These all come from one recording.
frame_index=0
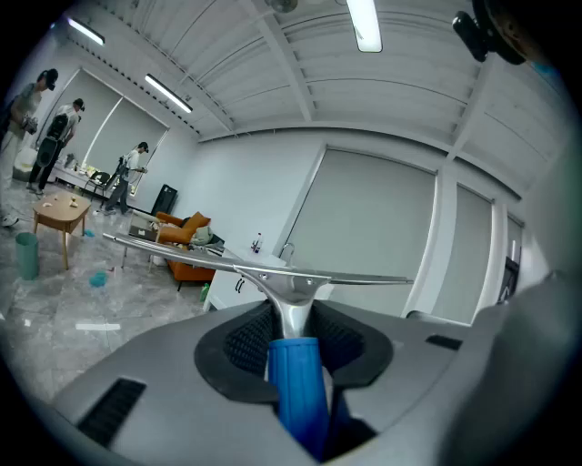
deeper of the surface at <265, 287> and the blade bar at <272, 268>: the blade bar at <272, 268>
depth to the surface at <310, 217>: 1.73 m
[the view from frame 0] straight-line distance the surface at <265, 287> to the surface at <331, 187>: 1.82 m
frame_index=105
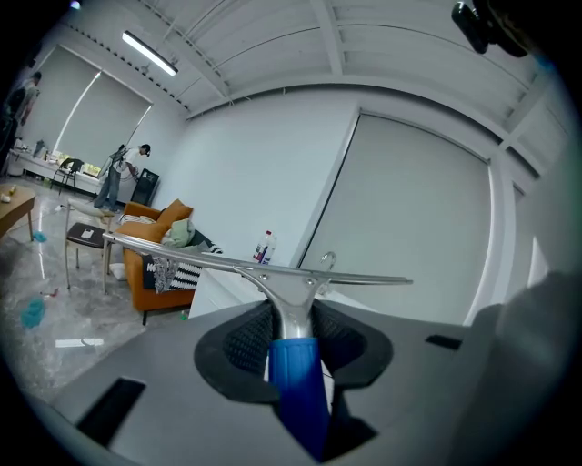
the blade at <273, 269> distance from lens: 0.12 m
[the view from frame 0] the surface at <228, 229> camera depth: 2.01 m
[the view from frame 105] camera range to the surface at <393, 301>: 0.80 m
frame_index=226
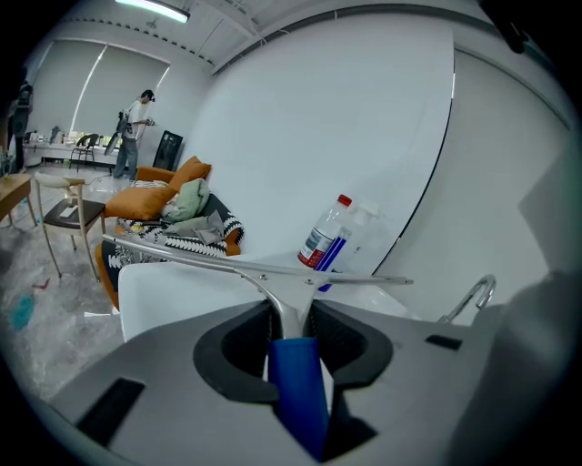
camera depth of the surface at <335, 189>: 0.48 m
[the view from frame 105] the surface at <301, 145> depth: 1.10 m
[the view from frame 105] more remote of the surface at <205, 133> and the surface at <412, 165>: the surface at <205, 133>
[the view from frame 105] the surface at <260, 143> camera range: 1.31 m
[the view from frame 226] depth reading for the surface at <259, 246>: 0.71 m
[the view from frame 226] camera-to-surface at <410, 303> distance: 0.44 m
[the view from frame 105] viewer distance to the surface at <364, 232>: 0.97 m
